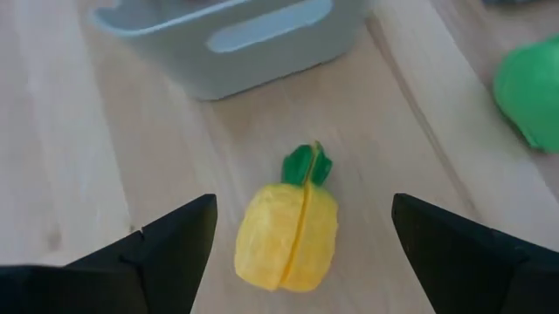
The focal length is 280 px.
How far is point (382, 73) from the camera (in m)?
0.18
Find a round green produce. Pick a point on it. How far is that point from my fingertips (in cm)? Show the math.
Where the fingertips would meet: pixel (308, 209), depth ≈ 11.0 cm
Round green produce: pixel (527, 78), depth ≈ 14.4 cm
Forward = object depth - fingertip depth = 14.4 - 11.0 = 3.4 cm
Right of the fingertips ≈ 11.6 cm
Down from the fingertips ≈ -6.1 cm
Straight-line distance = sqrt(forward^2 + right^2 + down^2) = sqrt(3.4^2 + 11.6^2 + (-6.1)^2) = 13.5 cm
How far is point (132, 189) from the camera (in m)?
0.19
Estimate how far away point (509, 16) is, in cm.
18.7
